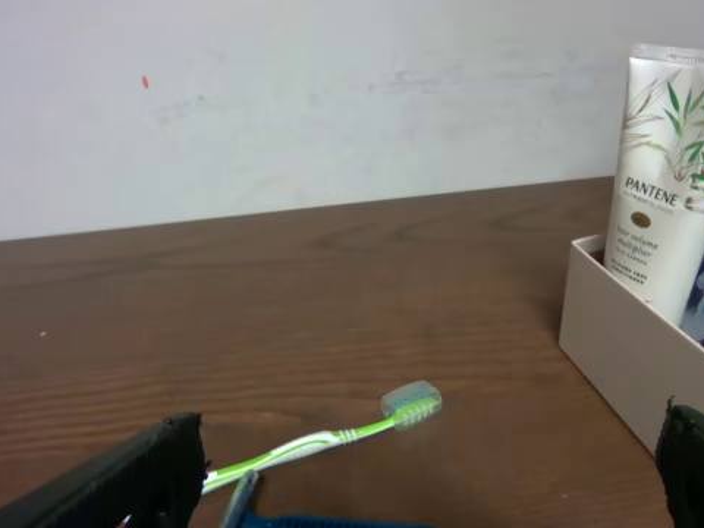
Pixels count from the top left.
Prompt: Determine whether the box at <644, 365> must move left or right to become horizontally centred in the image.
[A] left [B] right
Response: A

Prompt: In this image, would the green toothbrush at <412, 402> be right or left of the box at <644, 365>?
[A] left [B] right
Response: A

